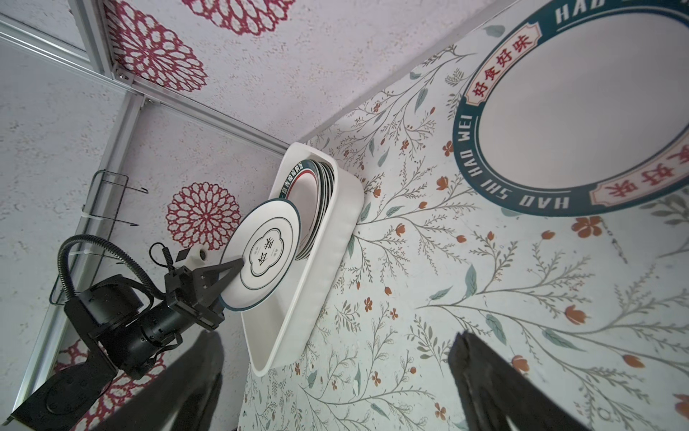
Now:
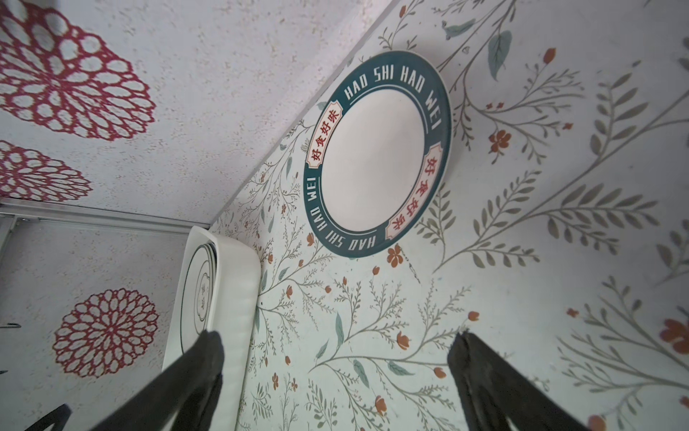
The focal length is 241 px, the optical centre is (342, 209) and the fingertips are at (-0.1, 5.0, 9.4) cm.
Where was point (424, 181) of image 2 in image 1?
out of view
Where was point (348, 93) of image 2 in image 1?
[562, 14]
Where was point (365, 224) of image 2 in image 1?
[550, 182]
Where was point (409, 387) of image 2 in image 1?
[573, 361]
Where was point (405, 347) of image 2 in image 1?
[577, 322]
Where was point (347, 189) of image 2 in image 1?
[521, 138]
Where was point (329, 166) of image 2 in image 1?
[495, 106]
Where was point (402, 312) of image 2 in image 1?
[583, 287]
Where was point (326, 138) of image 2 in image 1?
[500, 70]
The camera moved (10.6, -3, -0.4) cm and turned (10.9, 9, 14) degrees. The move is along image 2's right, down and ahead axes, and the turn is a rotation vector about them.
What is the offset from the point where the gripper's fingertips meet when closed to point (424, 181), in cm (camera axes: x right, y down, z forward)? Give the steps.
In image 1: out of view, so can't triangulate
Depth ≈ 18.0 cm
Right of the camera ≈ 6.1 cm
Down from the camera ≈ -1.9 cm
Offset = (right, down, depth) - fingertips = (6.1, -1.9, 18.0) - (-0.1, 5.0, 9.4) = (6.2, -6.9, 8.6) cm
Is that point where the fingertips would close? no
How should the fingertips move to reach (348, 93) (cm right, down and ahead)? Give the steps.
In image 1: (562, 14)
Lens distortion: small
With the camera's turn undone = (562, 14) rotated by (-10.9, -9, -14) degrees = (444, 62)
Disparity in x = 444 - 348 = 96 px
Pixels from centre = 444 - 342 = 102 px
Depth = (focal length * move right - pixels from centre * move ahead) / disparity = (241 * 10.6 - 102 * (-0.4)) / 96 = (2554.6 - (-40.8)) / 96 = 2595.4 / 96 = 27.0 cm
Right of the camera ≈ 0.7 cm
Down from the camera ≈ -12.1 cm
Offset = (right, down, depth) - fingertips = (0.7, -12.1, 27.0) - (-0.1, 5.0, 9.4) = (0.8, -17.1, 17.6) cm
Is that point where the fingertips would close? no
